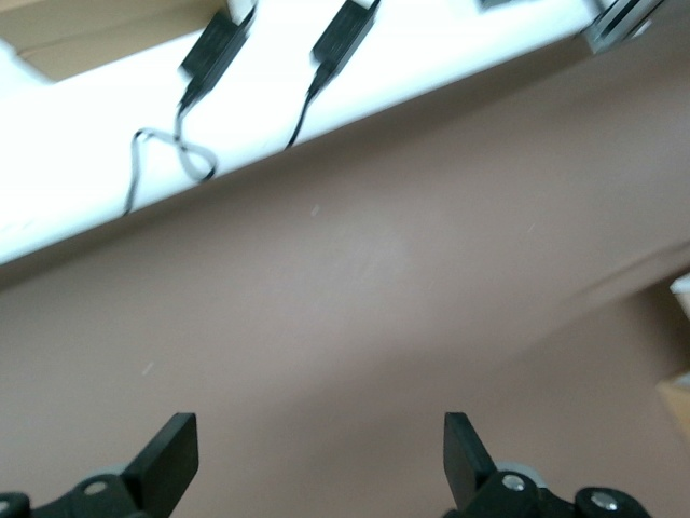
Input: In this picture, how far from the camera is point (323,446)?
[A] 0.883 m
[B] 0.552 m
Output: B
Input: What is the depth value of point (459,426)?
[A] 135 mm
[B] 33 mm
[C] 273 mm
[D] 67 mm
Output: A
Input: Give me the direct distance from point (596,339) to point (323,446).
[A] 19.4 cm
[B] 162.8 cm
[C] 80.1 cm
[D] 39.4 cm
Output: D
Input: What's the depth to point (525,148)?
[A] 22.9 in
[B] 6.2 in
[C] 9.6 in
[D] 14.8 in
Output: A
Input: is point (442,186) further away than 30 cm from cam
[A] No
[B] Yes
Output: B
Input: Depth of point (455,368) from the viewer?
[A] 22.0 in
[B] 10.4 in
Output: A
